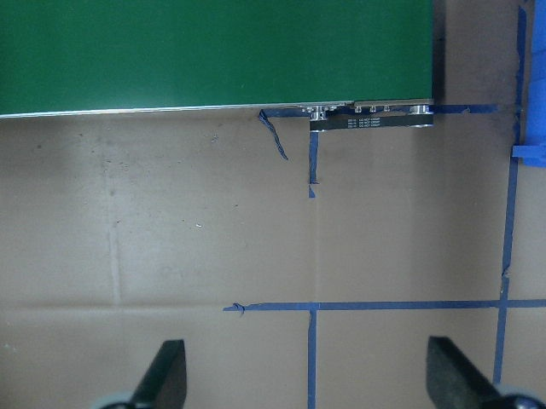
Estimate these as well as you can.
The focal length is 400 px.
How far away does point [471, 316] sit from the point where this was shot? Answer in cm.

49.8 centimetres

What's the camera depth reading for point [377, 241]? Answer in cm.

48.7 centimetres

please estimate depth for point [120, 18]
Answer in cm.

38.8 centimetres

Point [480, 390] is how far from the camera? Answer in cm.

11.0 centimetres

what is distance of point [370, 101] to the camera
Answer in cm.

39.0 centimetres

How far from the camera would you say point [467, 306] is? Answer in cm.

49.7 centimetres

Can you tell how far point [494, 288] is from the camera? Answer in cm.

49.3 centimetres

